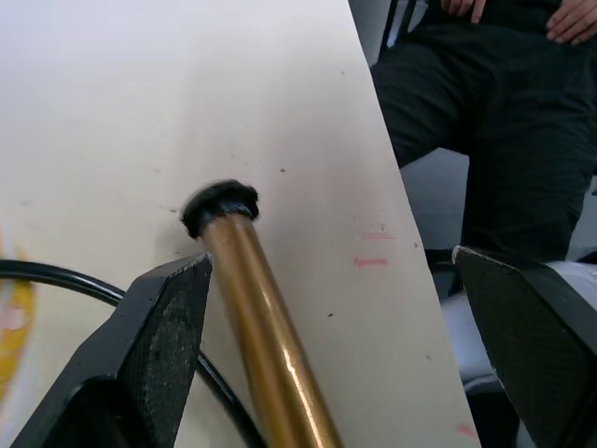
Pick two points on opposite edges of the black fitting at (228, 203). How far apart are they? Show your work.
Actual size ≈ 4.4 cm
Edges: (181, 218), (257, 194)
Size in the image = √((257 - 181)² + (218 - 194)²) = 80 px
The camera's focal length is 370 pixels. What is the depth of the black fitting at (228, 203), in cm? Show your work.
Depth = focal length × actual size / size in the image = 370 × 4.4 / 80 = 20.4 cm
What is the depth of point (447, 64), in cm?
67.1
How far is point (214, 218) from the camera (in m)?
0.20
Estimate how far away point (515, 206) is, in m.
0.60
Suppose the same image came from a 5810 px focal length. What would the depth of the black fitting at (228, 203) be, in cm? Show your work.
Depth = focal length × actual size / size in the image = 5810 × 4.4 / 80 = 319.6 cm
